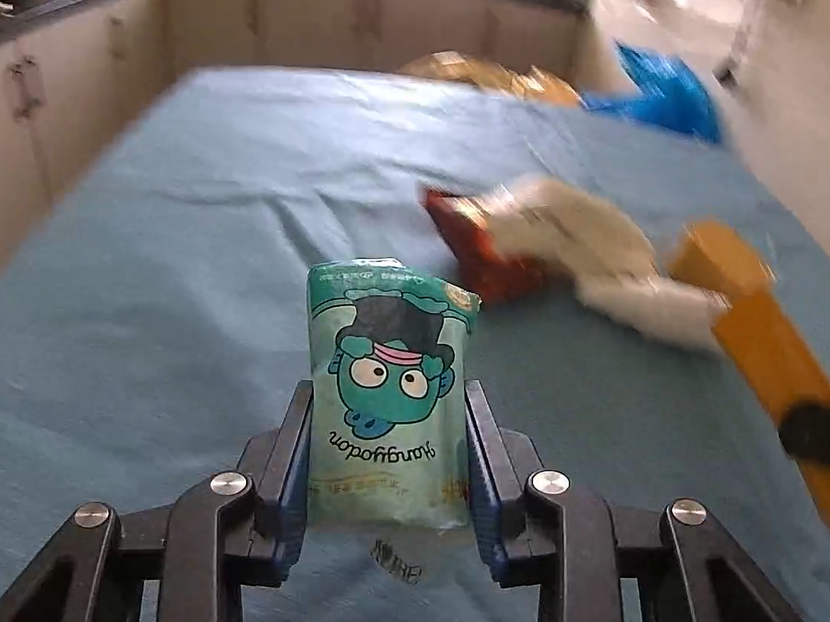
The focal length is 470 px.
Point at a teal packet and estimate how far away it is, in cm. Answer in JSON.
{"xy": [389, 399], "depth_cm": 10.2}
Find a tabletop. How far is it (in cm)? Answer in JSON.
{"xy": [211, 254], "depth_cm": 22.7}
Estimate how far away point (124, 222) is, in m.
0.238
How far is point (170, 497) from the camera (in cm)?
12.9
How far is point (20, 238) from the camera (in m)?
0.833
